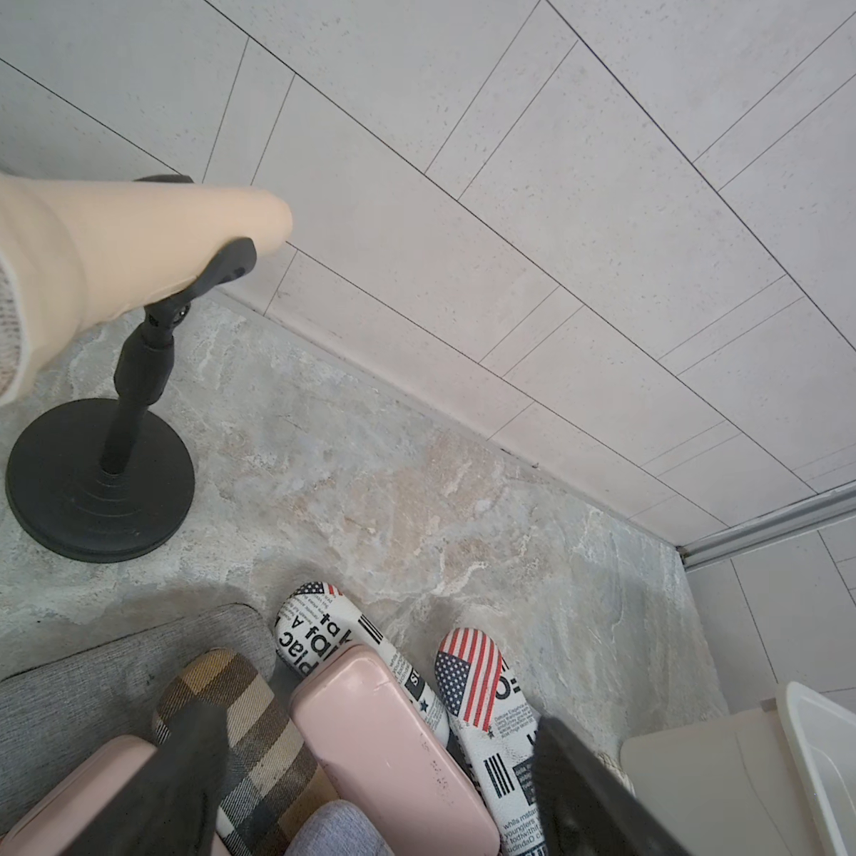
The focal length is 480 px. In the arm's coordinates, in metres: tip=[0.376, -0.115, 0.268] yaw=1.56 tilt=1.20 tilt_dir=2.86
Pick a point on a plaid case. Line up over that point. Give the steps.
Plaid case: at (277, 786)
Where the gripper would land: (125, 795)
Gap right in the picture ≈ 0.068 m
Gap up in the picture ≈ 0.003 m
Picture right, in the arm's axes = (cos(yaw), sin(yaw)) = (cos(1.56), sin(1.56)) = (0.011, 1.000)
Picture up, in the arm's axes = (-sin(yaw), cos(yaw)) = (-1.000, 0.011)
Move = gap right * picture right + gap up * picture up = 0.068 * (0.011, 1.000) + 0.003 * (-1.000, 0.011) = (-0.002, 0.068) m
Goal = tip + move = (0.376, -0.115) + (-0.002, 0.068) = (0.374, -0.047) m
Length of the move = sqrt((-0.002)^2 + 0.068^2) = 0.068 m
Lined up before moving (within 0.02 m)? 0.068 >= 0.02, so no
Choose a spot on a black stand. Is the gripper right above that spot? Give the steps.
Black stand: at (101, 468)
Where the gripper would land: (125, 795)
Gap right in the picture ≈ -0.070 m
Gap up in the picture ≈ 0.164 m
Picture right, in the arm's axes = (cos(yaw), sin(yaw)) = (cos(1.56), sin(1.56)) = (0.011, 1.000)
Picture up, in the arm's axes = (-sin(yaw), cos(yaw)) = (-1.000, 0.011)
Move = gap right * picture right + gap up * picture up = -0.070 * (0.011, 1.000) + 0.164 * (-1.000, 0.011) = (-0.165, -0.068) m
Goal = tip + move = (0.376, -0.115) + (-0.165, -0.068) = (0.211, -0.183) m
Length of the move = sqrt((-0.165)^2 + (-0.068)^2) = 0.178 m
Lined up (within 0.02 m)? 0.178 >= 0.02, so no
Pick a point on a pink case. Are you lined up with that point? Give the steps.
Pink case: at (377, 750)
Where the gripper would land: (125, 795)
Gap right in the picture ≈ 0.134 m
Gap up in the picture ≈ 0.023 m
Picture right, in the arm's axes = (cos(yaw), sin(yaw)) = (cos(1.56), sin(1.56)) = (0.011, 1.000)
Picture up, in the arm's axes = (-sin(yaw), cos(yaw)) = (-1.000, 0.011)
Move = gap right * picture right + gap up * picture up = 0.134 * (0.011, 1.000) + 0.023 * (-1.000, 0.011) = (-0.022, 0.134) m
Goal = tip + move = (0.376, -0.115) + (-0.022, 0.134) = (0.354, 0.019) m
Length of the move = sqrt((-0.022)^2 + 0.134^2) = 0.136 m
Lined up (within 0.02 m)? 0.136 >= 0.02, so no
